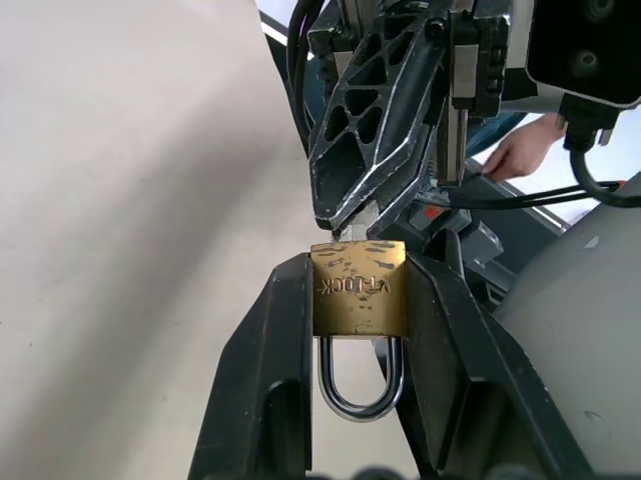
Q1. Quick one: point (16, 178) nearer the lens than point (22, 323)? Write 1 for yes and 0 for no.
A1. 0

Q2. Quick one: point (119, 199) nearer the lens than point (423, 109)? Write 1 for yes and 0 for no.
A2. 0

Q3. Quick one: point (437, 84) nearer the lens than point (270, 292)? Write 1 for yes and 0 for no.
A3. 0

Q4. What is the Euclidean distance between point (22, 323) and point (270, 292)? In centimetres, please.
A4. 15.0 cm

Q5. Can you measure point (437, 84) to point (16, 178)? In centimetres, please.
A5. 20.8 cm

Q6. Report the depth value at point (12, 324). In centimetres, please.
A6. 16.5 cm

